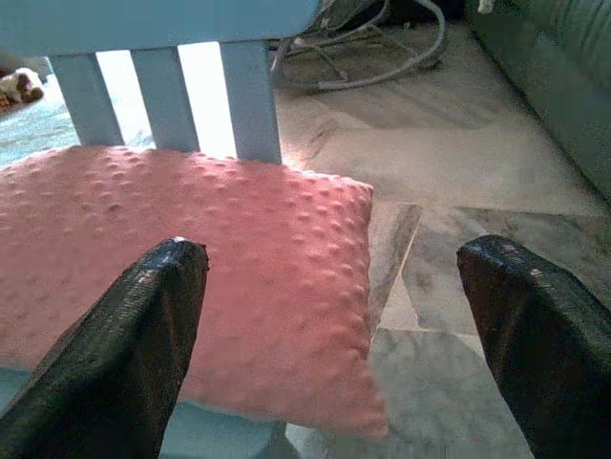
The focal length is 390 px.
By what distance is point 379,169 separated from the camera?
93.9 centimetres

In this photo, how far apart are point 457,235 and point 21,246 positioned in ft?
2.34

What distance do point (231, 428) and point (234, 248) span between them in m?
0.12

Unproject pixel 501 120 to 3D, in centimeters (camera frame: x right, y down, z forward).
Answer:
(51.7, -28.9, 102.3)

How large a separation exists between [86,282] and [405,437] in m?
0.46

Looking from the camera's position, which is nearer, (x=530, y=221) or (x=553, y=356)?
(x=553, y=356)

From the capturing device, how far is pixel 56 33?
36.5 centimetres

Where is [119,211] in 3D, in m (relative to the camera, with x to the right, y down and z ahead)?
(-0.154, -0.014, 0.317)

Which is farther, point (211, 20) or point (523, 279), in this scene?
point (211, 20)

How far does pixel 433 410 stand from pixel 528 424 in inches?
21.36

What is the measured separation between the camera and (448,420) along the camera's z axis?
54.0cm

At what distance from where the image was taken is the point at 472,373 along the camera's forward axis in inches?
22.95

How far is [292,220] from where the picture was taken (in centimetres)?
30.5

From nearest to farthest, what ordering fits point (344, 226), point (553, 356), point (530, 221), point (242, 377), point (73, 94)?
point (553, 356) → point (242, 377) → point (344, 226) → point (73, 94) → point (530, 221)

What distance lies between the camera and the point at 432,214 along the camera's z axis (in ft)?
2.71

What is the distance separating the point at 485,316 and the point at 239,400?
0.19 m

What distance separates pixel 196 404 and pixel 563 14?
35.39 inches

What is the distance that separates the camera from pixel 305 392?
23.3 centimetres

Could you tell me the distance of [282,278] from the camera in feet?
0.87

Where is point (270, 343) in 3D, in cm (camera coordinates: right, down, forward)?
(-2.3, 7.2, 24.2)

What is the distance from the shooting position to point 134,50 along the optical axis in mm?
369

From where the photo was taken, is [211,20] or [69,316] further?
[211,20]

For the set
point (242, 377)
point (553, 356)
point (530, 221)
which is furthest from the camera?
point (530, 221)
